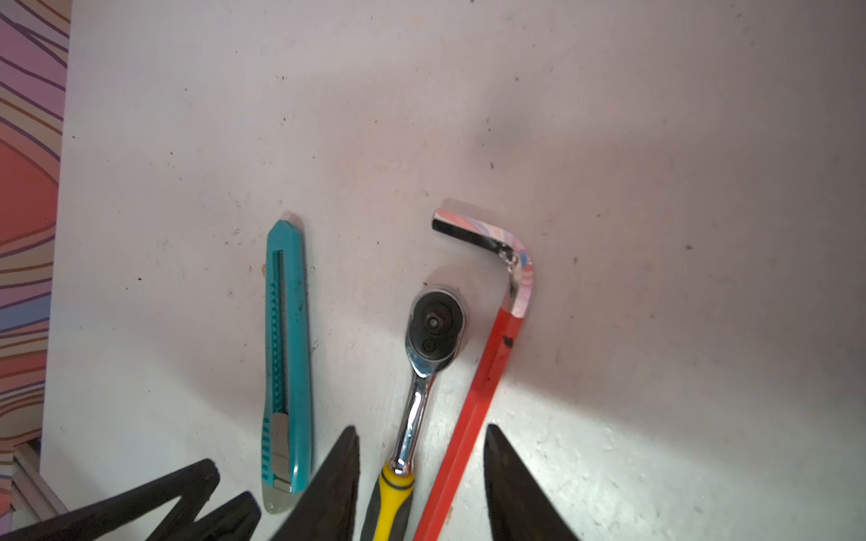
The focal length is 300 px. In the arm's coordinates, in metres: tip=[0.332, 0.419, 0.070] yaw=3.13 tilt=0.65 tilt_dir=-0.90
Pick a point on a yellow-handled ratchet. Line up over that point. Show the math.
Yellow-handled ratchet: at (435, 328)
Spot straight below the gripper: (460, 386)
Gap right in the picture ~ -0.005 m
Gap up in the picture ~ 0.028 m
Picture right, in the arm's axes = (cos(yaw), sin(yaw)) = (cos(3.13), sin(3.13)) = (-1.000, 0.012)
Picture up, in the arm's axes = (-sin(yaw), cos(yaw)) = (-0.012, -1.000)
Move = gap right * picture right + gap up * picture up = -0.005 * (-1.000, 0.012) + 0.028 * (-0.012, -1.000) = (0.005, -0.028) m
Target = tip + move = (0.332, 0.419) + (0.005, -0.028) = (0.337, 0.391) m
Length of the move = sqrt(0.005**2 + (-0.028)**2) = 0.028 m
Lined up before moving (within 0.02 m)? 0.028 >= 0.02, so no
